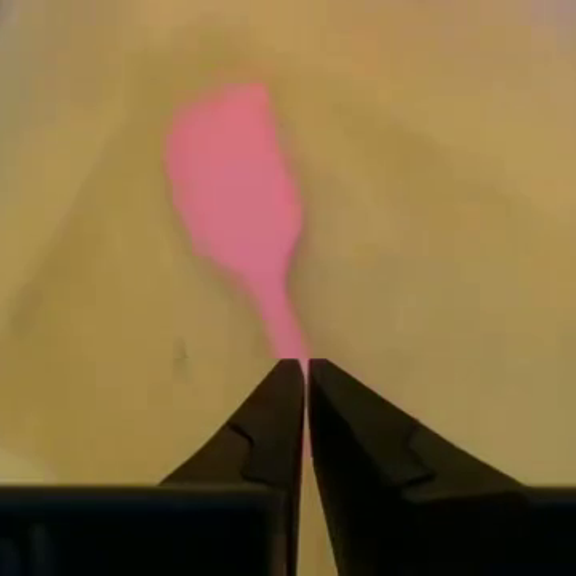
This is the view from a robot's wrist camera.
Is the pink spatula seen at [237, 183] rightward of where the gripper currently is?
No.
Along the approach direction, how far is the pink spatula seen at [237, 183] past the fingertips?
0.086 meters.
